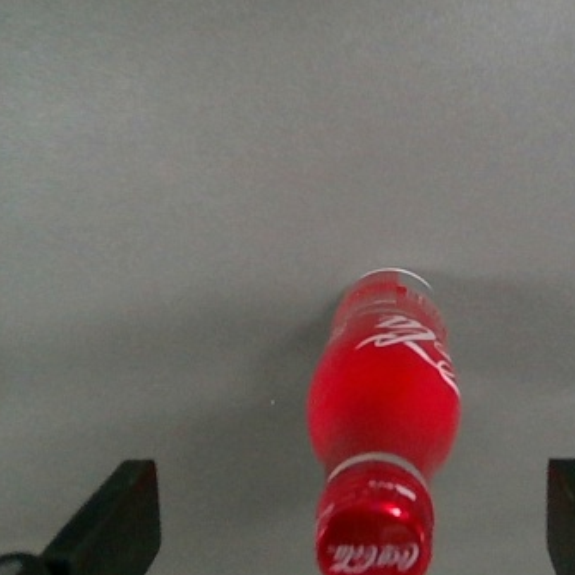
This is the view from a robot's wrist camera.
(1) In 3D, how far are the fingertips from the coke bottle at pixel x=383, y=424? Measure in cm.
Solution: 3.2 centimeters
